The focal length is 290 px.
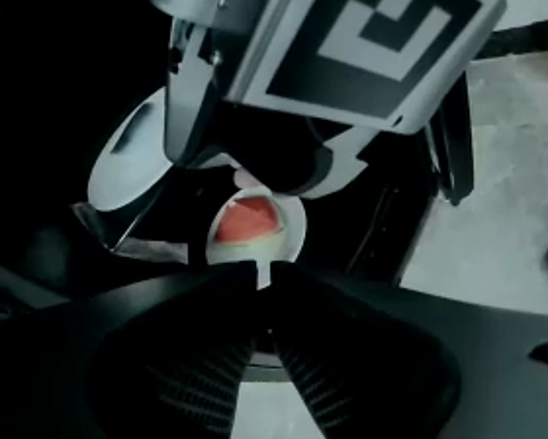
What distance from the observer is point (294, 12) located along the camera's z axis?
0.194 ft

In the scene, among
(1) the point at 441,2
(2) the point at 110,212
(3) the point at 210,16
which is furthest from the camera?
(2) the point at 110,212

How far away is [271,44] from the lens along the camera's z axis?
0.219 ft

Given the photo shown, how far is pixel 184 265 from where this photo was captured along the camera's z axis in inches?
10.47

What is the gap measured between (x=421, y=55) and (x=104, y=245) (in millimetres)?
222

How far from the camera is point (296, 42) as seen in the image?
0.221 feet

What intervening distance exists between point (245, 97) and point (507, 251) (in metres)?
0.57

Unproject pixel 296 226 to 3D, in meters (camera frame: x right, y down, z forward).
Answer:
(0.027, 0.009, 0.369)

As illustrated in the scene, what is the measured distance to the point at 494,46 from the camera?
0.55 meters

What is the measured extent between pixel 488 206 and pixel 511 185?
6.2 cm

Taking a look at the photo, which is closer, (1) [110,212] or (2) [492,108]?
(1) [110,212]

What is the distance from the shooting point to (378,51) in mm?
75

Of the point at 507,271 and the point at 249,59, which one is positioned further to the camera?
the point at 507,271

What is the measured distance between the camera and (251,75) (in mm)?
76

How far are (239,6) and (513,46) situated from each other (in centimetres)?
80.9

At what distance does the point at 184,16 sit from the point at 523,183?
62.7 cm

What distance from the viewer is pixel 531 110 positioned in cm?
49.4

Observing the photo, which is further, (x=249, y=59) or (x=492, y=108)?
(x=492, y=108)

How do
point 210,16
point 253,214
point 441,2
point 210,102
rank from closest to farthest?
1. point 441,2
2. point 210,16
3. point 210,102
4. point 253,214

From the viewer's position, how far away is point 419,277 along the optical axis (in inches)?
21.16

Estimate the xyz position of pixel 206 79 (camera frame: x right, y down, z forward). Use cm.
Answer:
(-3.3, -6.7, 13.0)

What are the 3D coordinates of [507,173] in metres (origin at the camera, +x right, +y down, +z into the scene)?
(0.448, -0.059, 0.492)

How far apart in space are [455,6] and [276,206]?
0.34 metres
